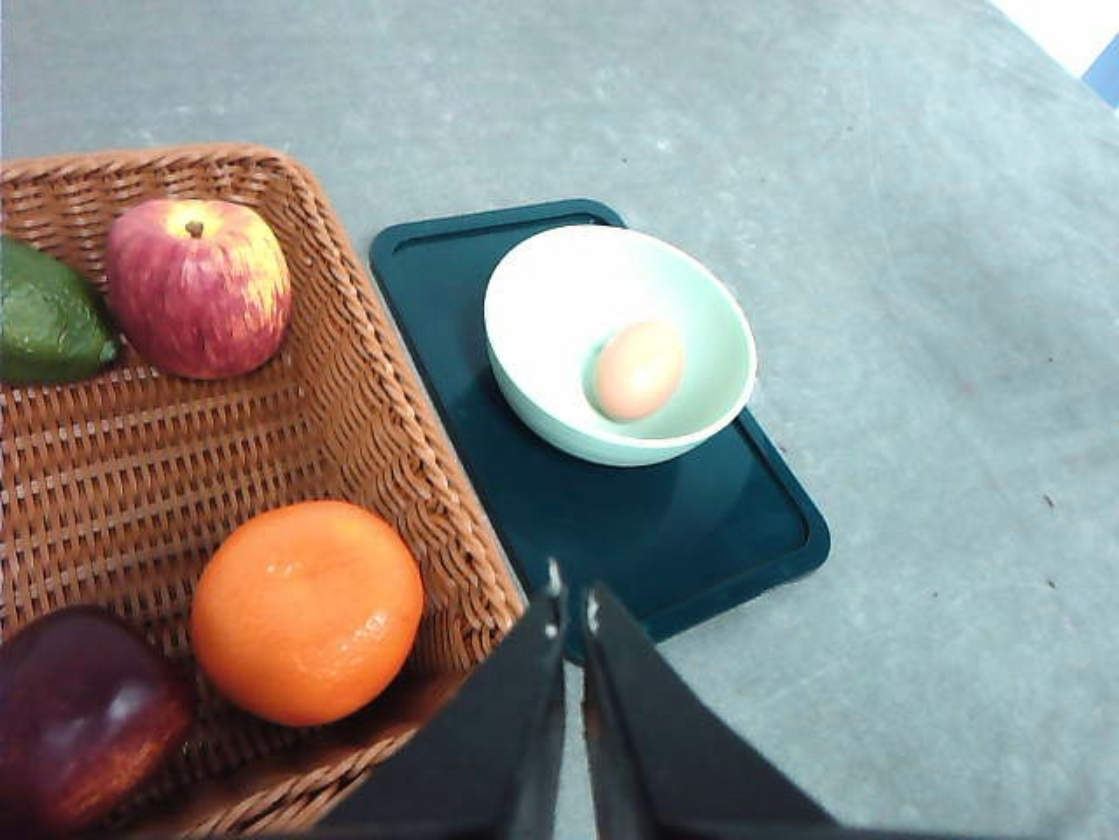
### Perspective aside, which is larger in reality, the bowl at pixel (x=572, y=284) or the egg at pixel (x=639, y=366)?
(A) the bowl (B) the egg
(A) the bowl

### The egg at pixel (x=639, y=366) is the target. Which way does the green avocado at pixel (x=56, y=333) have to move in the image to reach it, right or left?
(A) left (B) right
(B) right

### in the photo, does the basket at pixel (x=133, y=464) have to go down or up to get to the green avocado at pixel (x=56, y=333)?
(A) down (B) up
(B) up

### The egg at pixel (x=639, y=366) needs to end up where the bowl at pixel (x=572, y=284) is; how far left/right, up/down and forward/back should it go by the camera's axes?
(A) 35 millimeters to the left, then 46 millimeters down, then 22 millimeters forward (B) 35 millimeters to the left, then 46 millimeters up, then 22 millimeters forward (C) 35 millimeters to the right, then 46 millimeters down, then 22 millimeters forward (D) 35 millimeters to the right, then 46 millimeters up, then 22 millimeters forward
(B) 35 millimeters to the left, then 46 millimeters up, then 22 millimeters forward

